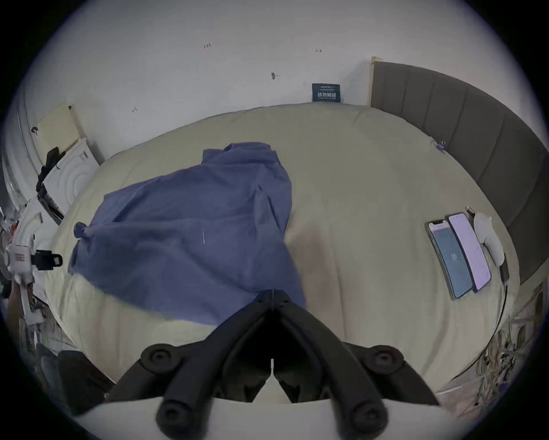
Operator: The point at x=242, y=207 nearer to the lens than the point at x=364, y=288?
Robot: no
Operator: The point at x=175, y=306 nearer to the lens than the point at x=241, y=315?
Robot: no
Operator: The point at x=263, y=255 nearer to the lens than the point at x=202, y=184?
Robot: yes
Operator: does the point at x=229, y=125 sit further than 50 in away from the lens
Robot: no
Operator: Please give distance of the point at x=229, y=125 from the point at x=263, y=255.
Robot: 23.5 in
Operator: What is the Euclidean distance between the point at x=175, y=306 and the point at x=202, y=184?
Robot: 7.8 in
